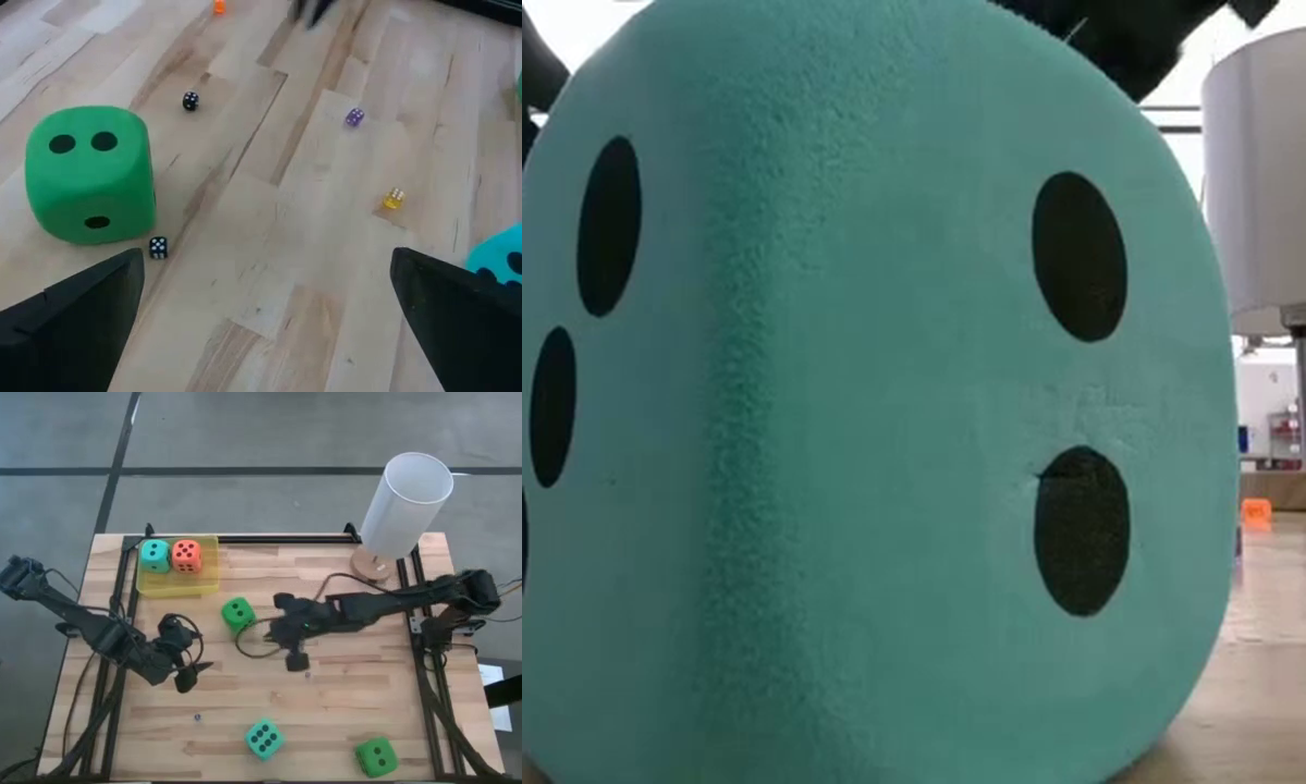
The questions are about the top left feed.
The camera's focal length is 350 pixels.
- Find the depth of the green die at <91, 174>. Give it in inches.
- Around 8.6 inches
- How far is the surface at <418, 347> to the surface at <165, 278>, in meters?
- Around 0.199 meters
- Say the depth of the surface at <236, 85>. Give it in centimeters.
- Around 39.5 centimeters
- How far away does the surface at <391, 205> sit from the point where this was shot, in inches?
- Around 13.2 inches
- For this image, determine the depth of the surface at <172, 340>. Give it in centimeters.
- Around 24.6 centimeters
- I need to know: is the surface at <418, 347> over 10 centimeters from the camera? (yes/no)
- Yes
